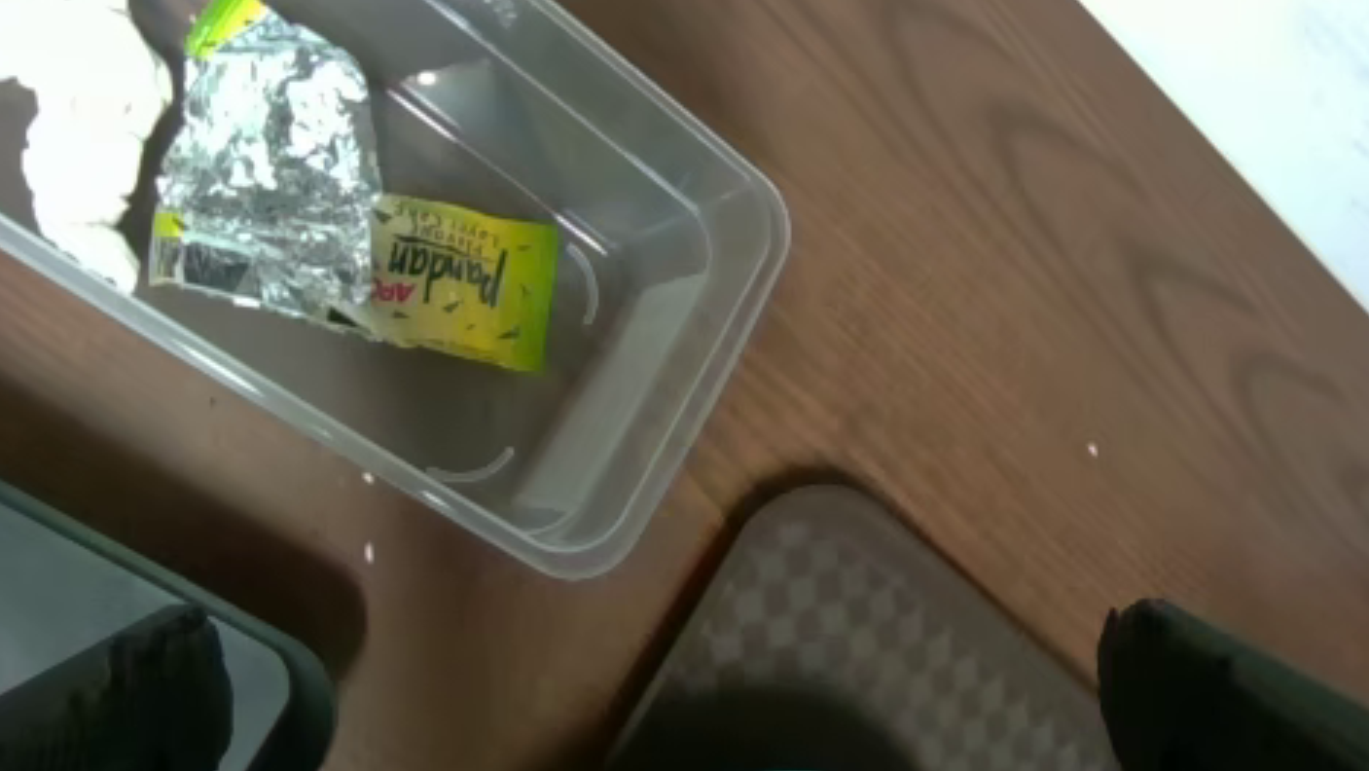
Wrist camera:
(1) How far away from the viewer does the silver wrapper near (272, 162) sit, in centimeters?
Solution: 29.0
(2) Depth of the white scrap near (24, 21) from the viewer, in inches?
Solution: 10.5
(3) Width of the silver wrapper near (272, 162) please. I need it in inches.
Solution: 2.5
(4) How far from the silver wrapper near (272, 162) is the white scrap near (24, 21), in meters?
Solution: 0.075
